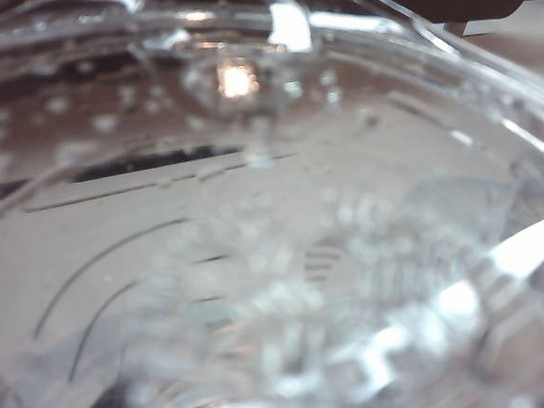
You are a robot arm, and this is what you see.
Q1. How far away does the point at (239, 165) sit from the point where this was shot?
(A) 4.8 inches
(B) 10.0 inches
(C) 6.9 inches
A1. B

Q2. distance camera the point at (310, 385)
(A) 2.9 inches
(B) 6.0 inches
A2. B

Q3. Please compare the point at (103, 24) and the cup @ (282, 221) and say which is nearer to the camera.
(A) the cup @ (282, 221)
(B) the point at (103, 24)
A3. A

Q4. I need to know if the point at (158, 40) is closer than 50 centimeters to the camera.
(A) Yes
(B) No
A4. A

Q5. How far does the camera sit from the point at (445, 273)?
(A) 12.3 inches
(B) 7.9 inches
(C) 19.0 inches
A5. B

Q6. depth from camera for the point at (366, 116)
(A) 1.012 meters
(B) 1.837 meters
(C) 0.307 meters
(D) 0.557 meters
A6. C

